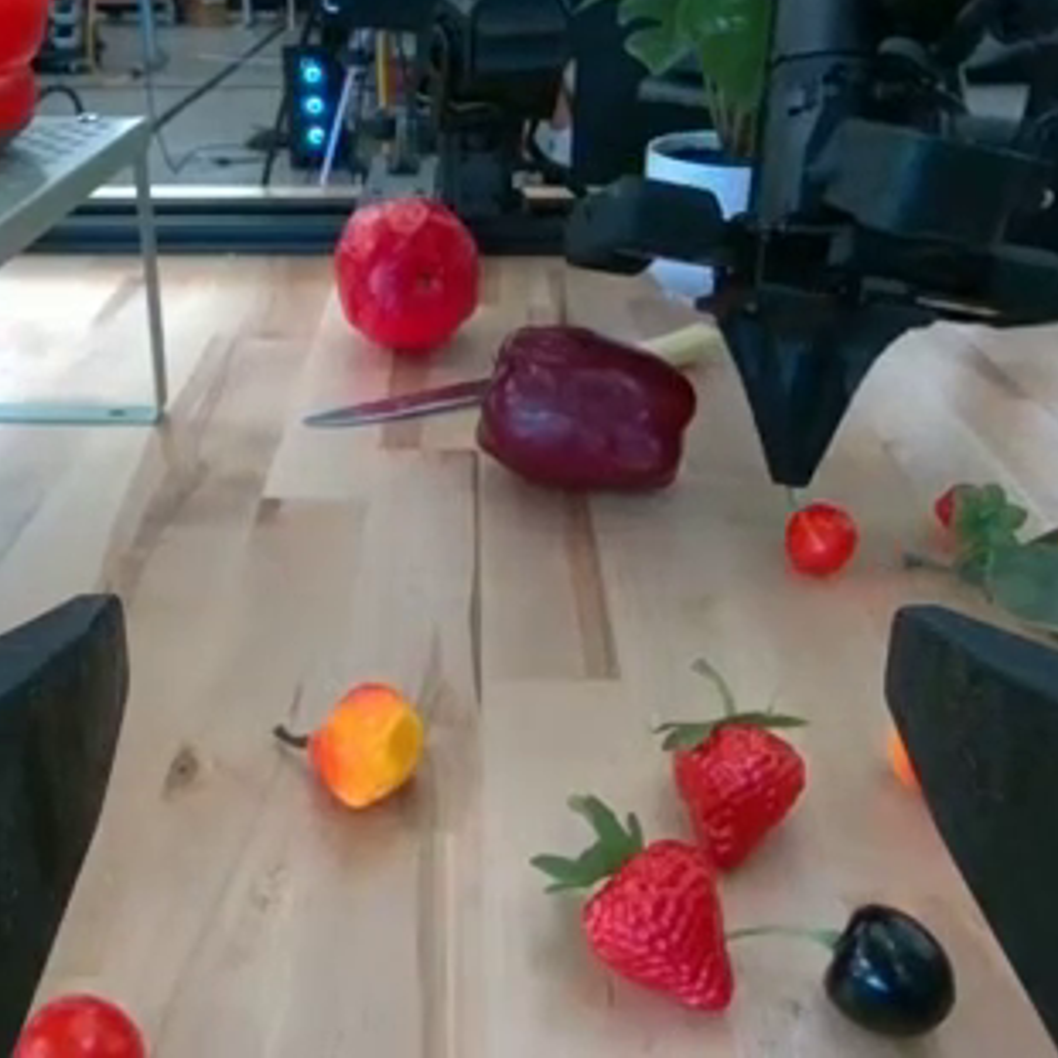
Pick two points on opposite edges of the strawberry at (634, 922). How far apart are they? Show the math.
Actual size ≈ 3.1 cm
Opposite edges: (611, 970), (675, 842)
Size in the image = √((675 − 611)² + (970 − 842)²) = 143 px
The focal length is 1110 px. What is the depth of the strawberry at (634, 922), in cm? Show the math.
Depth = focal length × actual size / size in the image = 1110 × 3.1 / 143 = 24.1 cm
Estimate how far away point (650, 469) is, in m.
0.438
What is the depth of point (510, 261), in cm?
72.1
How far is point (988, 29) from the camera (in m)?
0.330
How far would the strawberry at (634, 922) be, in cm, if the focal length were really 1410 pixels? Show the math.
Depth = focal length × actual size / size in the image = 1410 × 3.1 / 143 = 30.6 cm
